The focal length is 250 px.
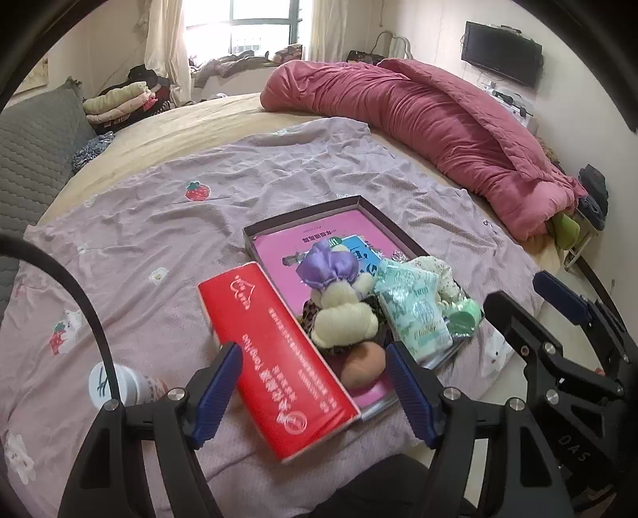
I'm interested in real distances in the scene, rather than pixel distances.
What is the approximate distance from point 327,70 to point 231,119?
0.490 meters

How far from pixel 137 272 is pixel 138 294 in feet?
0.167

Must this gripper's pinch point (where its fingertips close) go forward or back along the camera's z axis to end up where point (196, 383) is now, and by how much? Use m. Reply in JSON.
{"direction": "back", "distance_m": 0.049}

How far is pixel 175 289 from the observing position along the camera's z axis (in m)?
0.316

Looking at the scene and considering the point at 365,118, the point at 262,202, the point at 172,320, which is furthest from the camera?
the point at 365,118

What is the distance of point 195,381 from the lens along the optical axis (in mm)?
84

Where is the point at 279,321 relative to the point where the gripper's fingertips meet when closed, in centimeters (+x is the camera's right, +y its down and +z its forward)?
(-3.1, 0.3, 7.5)

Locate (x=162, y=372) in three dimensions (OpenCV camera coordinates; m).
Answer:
(-0.189, 0.117, 0.242)

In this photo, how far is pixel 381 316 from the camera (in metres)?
0.246

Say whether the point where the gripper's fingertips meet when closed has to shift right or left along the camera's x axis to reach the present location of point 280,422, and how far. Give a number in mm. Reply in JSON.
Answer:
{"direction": "left", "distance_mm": 25}

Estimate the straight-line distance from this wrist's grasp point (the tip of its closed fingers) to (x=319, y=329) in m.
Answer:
0.097

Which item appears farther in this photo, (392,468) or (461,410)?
(392,468)

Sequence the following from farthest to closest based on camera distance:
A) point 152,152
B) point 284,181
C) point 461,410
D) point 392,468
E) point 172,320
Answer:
point 152,152 > point 284,181 > point 172,320 > point 392,468 > point 461,410

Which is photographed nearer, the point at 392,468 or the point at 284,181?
the point at 392,468

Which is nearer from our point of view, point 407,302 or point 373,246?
point 407,302

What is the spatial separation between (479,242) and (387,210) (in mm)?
203

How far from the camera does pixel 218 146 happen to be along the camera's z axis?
64.8 centimetres

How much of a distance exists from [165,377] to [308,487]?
0.208 m

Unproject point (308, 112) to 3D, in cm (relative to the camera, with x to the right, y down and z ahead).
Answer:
(-3.4, -74.5, 92.0)

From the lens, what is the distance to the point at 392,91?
0.645 metres

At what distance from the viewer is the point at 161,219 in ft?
1.335

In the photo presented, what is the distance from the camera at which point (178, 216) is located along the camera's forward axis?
0.413 meters

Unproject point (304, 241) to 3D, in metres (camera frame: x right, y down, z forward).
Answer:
(-0.019, -0.056, 0.382)

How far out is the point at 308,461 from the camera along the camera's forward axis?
19.8 centimetres

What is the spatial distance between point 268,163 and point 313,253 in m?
0.402

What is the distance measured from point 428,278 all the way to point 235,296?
207 millimetres

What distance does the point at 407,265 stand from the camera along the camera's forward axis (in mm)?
274
